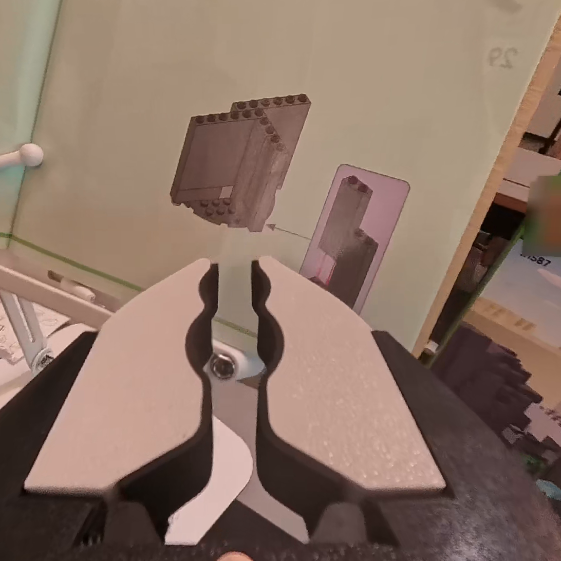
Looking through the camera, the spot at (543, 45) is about 6.2 inches away.
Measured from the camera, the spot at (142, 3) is 6.8 inches away.
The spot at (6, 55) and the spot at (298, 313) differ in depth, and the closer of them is the spot at (298, 313).
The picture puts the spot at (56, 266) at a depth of 7.5 inches.
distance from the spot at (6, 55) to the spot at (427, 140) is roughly 7.3 inches
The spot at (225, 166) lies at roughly 6.9 inches from the camera.
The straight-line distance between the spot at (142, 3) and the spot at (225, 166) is 3.1 inches.
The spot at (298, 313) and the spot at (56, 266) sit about 5.6 inches from each other.
